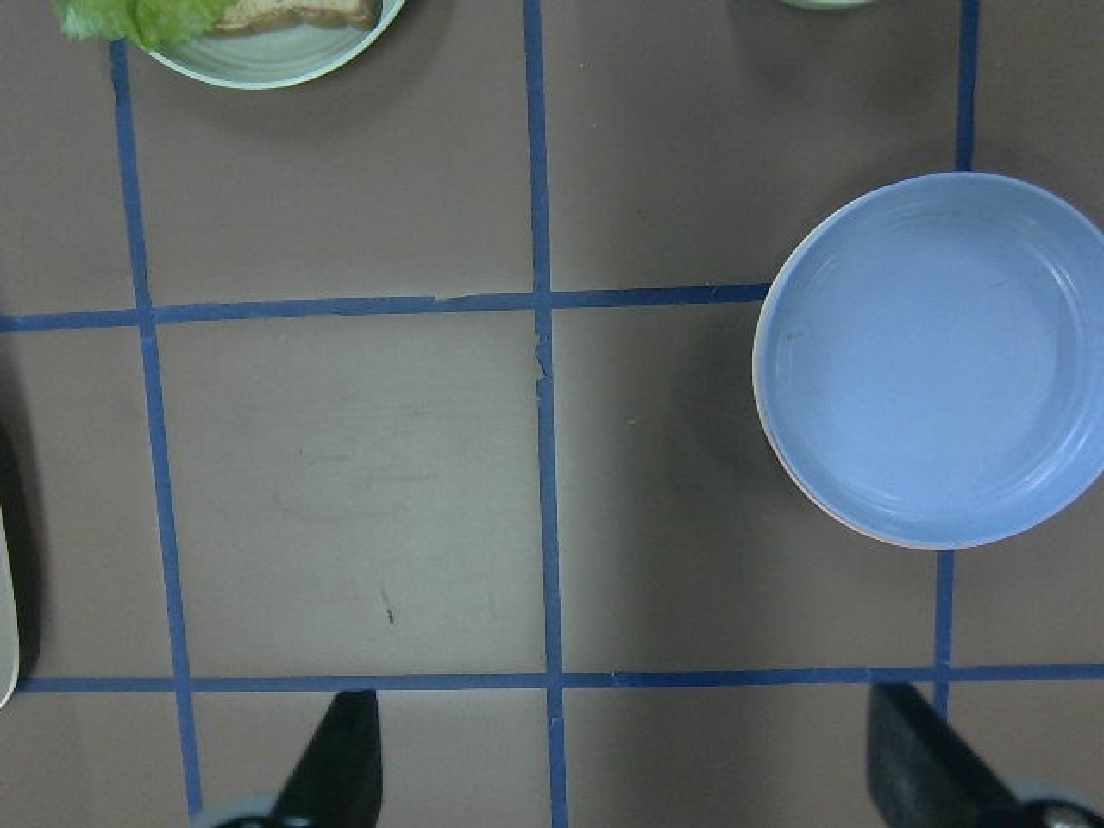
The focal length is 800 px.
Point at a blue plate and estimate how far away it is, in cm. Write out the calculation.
Position in the image: (928, 361)
Edges: (928, 176), (928, 547)
Size in the image = 547 - 176 = 371 px
Real size ≈ 20.7 cm
Depth = focal length × real size / size in the image = 800 × 20.7 / 371 = 44.6 cm
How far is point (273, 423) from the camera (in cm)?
49.4
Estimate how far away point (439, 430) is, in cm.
49.0
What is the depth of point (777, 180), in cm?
45.9
